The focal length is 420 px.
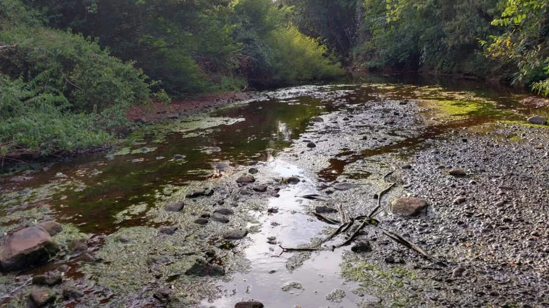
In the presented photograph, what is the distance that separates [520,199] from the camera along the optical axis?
13.2 feet

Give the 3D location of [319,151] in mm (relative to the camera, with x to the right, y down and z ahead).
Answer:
(706, -33, 6609)

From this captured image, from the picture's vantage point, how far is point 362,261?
316cm

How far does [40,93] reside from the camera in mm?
7902

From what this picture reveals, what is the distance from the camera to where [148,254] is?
346cm

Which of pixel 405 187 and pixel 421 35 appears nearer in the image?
pixel 405 187

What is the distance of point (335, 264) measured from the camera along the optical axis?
3.16m

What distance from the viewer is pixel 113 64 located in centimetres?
927

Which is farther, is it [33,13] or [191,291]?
[33,13]

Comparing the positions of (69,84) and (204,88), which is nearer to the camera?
(69,84)

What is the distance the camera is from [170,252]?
3465 millimetres

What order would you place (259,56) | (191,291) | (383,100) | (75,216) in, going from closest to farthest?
(191,291) → (75,216) → (383,100) → (259,56)

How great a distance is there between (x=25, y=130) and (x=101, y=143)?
1.28 m

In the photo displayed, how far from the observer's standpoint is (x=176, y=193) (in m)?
4.95

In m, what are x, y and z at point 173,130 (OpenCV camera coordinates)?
(-2.20, -0.51, 9.23)

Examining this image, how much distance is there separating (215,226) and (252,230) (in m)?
0.37

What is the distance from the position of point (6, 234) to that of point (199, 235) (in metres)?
1.80

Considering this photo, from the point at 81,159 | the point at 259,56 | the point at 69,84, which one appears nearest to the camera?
the point at 81,159

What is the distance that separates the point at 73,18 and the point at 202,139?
5.95m

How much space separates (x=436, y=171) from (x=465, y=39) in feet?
47.0

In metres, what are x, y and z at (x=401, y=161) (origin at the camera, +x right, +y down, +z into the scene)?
(1.72, 0.10, 5.74)

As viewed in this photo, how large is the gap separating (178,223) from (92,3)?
355 inches

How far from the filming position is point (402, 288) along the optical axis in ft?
9.11
